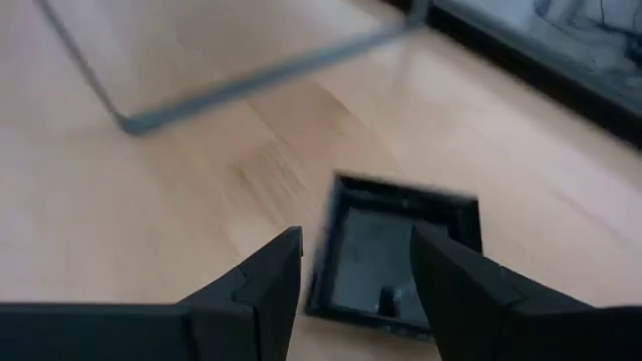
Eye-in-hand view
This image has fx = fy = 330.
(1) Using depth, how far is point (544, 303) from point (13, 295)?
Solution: Approximately 18.3 cm.
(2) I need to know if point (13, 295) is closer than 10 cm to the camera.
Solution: No.
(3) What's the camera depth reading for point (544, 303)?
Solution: Approximately 5.7 cm.
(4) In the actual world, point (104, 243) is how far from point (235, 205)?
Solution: Approximately 6.0 cm.
